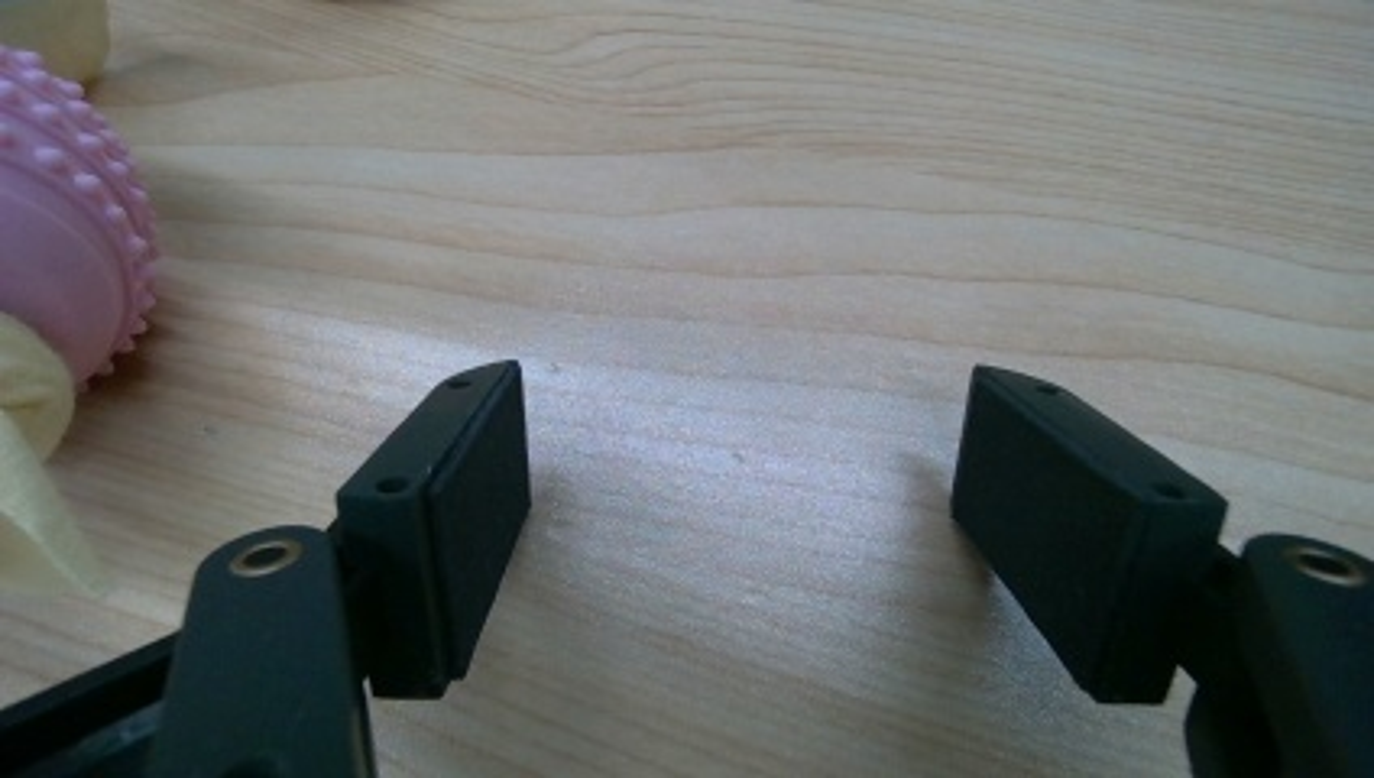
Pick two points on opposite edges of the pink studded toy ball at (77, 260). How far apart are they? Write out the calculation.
Real span: about 4.1 cm
Edge pixels: (77, 89), (77, 380)
Apparent span = 380 - 89 = 291 px
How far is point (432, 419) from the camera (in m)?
0.075
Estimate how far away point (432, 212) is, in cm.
13.1
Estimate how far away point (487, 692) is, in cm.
9.1
